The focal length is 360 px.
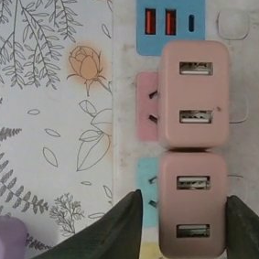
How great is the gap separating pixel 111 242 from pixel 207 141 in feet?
0.19

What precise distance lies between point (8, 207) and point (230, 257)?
13.5cm

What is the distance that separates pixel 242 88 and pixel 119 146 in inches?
2.66

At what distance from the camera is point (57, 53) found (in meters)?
0.21

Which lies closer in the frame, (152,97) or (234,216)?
(234,216)

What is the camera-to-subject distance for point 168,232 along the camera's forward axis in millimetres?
130

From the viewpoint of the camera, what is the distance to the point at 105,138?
209 mm

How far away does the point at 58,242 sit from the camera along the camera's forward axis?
8.15 inches

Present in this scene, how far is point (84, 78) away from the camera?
0.695ft

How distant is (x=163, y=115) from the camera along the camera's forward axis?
0.13 meters

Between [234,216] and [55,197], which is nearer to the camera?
[234,216]

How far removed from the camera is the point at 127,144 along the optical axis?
0.585ft

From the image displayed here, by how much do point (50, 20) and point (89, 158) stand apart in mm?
80

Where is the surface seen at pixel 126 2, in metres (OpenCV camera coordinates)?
(-0.001, -0.062, 0.182)

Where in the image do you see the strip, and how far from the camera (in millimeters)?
(244, 25), 178 millimeters

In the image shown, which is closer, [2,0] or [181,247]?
[181,247]

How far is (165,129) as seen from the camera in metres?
0.13

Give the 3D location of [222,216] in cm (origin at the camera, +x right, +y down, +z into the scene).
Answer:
(3.5, 3.2, 12.9)
